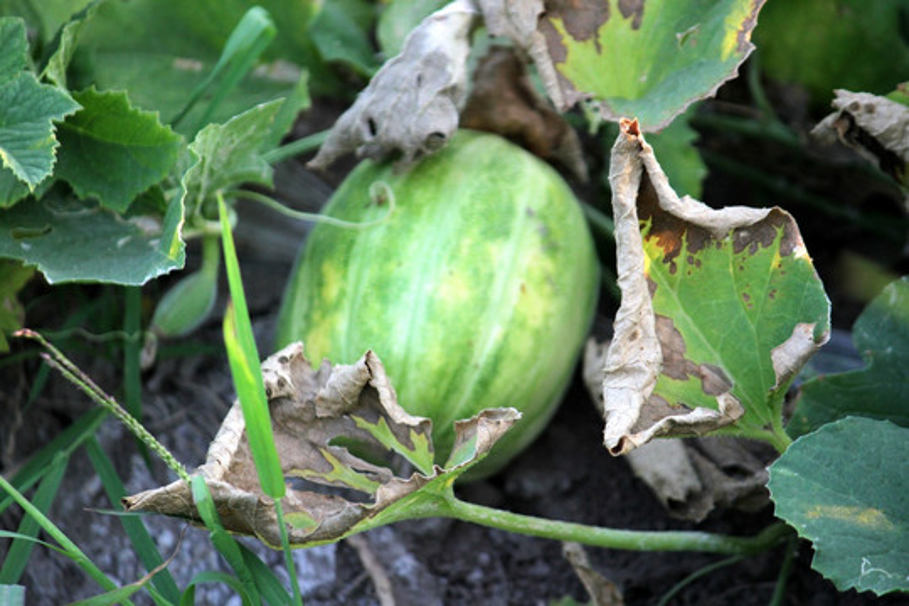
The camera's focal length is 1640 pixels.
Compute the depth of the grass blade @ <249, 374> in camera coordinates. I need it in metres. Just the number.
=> 0.567
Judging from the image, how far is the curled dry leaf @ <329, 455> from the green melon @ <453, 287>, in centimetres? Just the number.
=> 10.4
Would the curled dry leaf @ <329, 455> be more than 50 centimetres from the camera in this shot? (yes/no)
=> Yes
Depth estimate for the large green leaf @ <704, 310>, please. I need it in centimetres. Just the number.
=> 66.4
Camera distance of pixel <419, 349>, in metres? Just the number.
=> 0.712
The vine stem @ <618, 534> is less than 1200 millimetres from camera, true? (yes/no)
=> Yes
